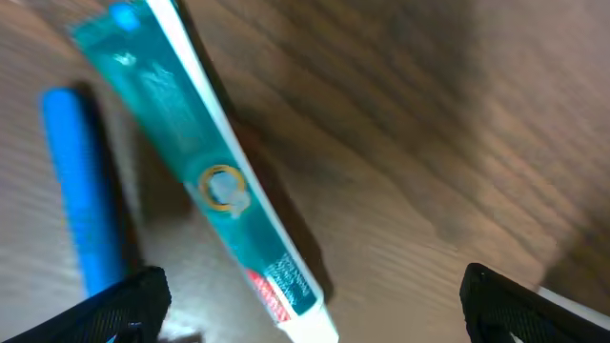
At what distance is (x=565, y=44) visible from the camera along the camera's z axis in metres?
0.154

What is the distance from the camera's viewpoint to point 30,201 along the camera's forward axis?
10.7 centimetres

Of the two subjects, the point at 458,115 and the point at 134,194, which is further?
the point at 458,115

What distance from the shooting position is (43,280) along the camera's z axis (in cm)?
11.1

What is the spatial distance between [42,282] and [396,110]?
15.3 centimetres

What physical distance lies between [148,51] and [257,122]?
4.4cm

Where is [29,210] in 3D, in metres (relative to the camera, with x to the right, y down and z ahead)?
(-0.097, 0.013, 0.107)

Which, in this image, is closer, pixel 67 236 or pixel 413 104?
pixel 67 236

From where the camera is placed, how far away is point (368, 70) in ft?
0.429

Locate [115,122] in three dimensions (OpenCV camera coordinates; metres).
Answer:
(-0.068, -0.018, 0.110)

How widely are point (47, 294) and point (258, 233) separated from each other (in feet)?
0.267

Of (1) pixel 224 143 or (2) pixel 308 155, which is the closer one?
(1) pixel 224 143

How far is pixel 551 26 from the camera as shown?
0.494 feet

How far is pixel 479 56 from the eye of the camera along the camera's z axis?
0.469ft

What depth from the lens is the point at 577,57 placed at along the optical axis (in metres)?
0.157

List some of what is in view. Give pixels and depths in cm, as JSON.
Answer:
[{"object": "blue razor", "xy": [81, 190], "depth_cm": 9.9}]

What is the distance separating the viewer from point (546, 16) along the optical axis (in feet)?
0.489

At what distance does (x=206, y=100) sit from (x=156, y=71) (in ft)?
0.058
